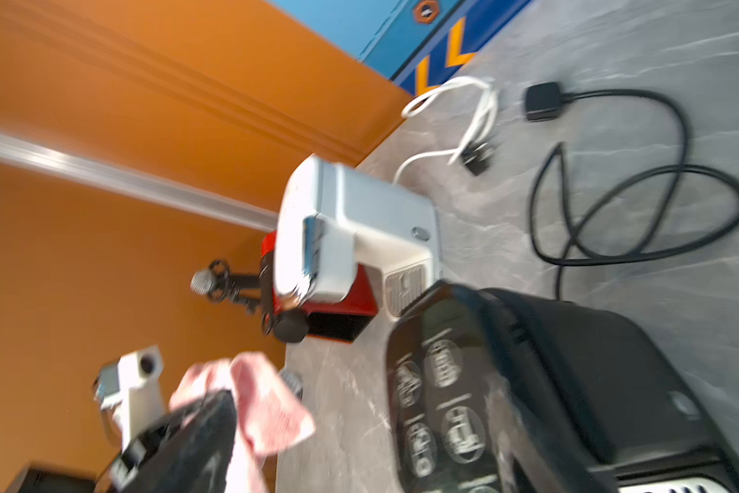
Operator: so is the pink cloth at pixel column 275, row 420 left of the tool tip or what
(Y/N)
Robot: Y
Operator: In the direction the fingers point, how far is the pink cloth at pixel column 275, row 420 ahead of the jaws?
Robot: ~0.138 m
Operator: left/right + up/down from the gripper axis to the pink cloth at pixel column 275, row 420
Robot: left: 0.087 m; down: 0.212 m
